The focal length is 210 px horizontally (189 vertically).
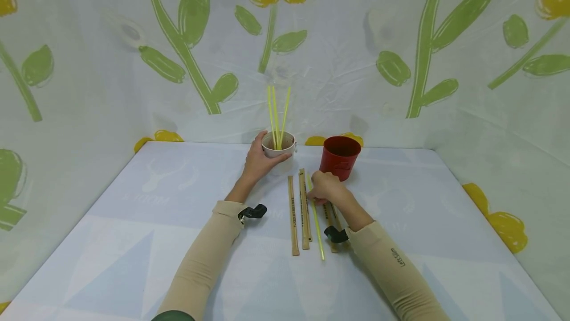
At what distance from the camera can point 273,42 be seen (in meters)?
0.519

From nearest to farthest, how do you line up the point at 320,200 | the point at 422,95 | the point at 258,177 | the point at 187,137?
the point at 258,177 → the point at 320,200 → the point at 422,95 → the point at 187,137

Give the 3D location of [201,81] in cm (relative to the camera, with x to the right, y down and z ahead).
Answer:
(-23.6, -24.0, 57.9)

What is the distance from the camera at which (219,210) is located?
430mm

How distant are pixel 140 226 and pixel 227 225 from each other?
0.748 feet

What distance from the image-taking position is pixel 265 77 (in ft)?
1.891

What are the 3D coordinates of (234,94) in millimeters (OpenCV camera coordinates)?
(-153, -212, 609)

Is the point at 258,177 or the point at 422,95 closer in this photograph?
the point at 258,177

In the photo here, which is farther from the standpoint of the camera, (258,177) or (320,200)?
(320,200)

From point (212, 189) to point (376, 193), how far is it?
0.454 meters

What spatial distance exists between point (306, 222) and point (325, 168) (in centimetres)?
16.5

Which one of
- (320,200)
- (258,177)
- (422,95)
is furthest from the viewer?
(422,95)

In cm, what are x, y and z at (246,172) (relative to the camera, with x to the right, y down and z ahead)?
(-9.6, 3.4, 50.5)

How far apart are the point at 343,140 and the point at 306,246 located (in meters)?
0.305

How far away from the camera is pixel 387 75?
1.852ft

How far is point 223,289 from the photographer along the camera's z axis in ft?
1.314

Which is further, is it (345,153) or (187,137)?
(187,137)

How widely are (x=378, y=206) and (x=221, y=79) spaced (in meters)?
0.571

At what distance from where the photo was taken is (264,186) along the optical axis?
59.3 centimetres

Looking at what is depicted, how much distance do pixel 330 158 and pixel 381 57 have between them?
0.315 metres

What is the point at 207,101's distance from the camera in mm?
618

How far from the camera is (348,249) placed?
0.458 m

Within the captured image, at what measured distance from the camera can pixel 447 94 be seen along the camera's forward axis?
23.11 inches
